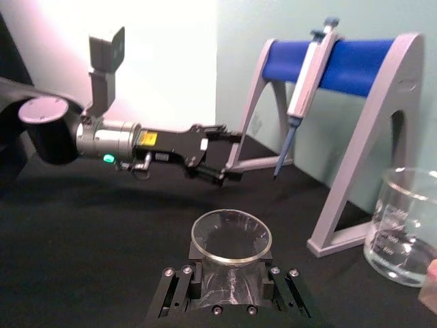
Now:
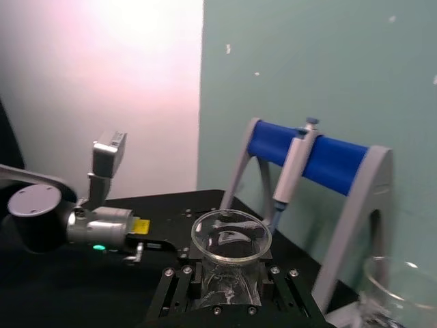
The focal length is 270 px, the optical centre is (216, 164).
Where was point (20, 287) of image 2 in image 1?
[43, 204]
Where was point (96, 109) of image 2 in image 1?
hidden
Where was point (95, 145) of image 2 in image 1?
[90, 35]
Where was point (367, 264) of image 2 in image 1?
[386, 174]
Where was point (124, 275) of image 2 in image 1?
[138, 197]
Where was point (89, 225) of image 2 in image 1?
[96, 134]
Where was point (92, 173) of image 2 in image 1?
[92, 69]
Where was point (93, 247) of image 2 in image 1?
[104, 158]
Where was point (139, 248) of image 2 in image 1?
[147, 157]
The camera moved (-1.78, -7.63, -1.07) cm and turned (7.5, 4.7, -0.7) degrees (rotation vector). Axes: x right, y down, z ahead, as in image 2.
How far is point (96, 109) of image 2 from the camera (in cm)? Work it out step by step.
In image 1: hidden, so can't triangulate
Estimated depth ≈ 96.4 cm
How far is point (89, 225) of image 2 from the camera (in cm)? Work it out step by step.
In image 1: (96, 134)
Lens distortion: small
Without the rotation = (96, 134) rotated by (-7.5, -4.7, 0.7) degrees = (69, 167)
Parallax in y = 167 - 225 = -58 px
Pixels from centre = 167 - 164 = 3 px
Depth = (focal length · move down - pixels from centre · move ahead) / parallax = (270 · (-7.63) - 3 · (-1.07)) / (-58) = (-2060.1 - (-3.21)) / (-58) = -2056.89 / (-58) = 35.5 cm
